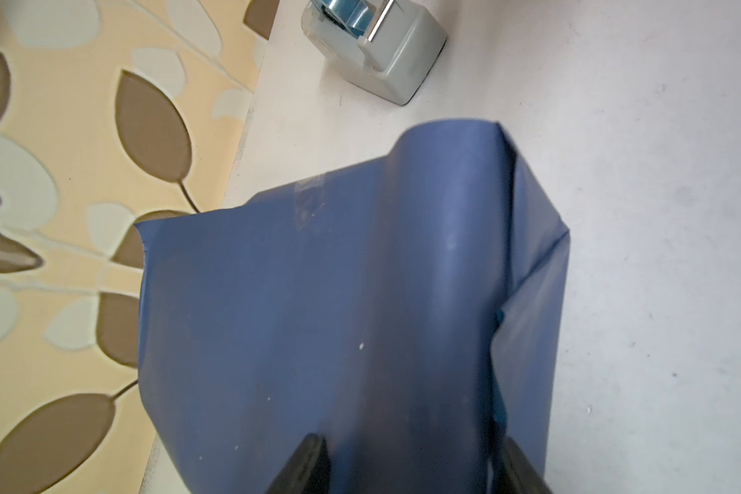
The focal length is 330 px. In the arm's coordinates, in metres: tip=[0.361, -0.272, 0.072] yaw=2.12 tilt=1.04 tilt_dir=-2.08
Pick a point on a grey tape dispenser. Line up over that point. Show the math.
Grey tape dispenser: at (381, 40)
Where the gripper would land: (410, 462)
Gap right in the image ≈ -0.034 m
Gap up in the image ≈ 0.209 m
Image right, in the arm's axes = (cos(yaw), sin(yaw)) = (cos(2.12), sin(2.12)) = (-0.522, 0.853)
Image up, in the arm's axes = (-sin(yaw), cos(yaw)) = (-0.853, -0.522)
Move = gap right * image right + gap up * image up = -0.034 * (-0.522, 0.853) + 0.209 * (-0.853, -0.522) = (-0.161, -0.138) m
Target = tip + move = (0.361, -0.272) + (-0.161, -0.138) = (0.200, -0.410) m
Distance to move = sqrt((-0.161)^2 + (-0.138)^2) = 0.212 m
Lined up before the move (within 0.02 m)? 0.212 >= 0.02, so no
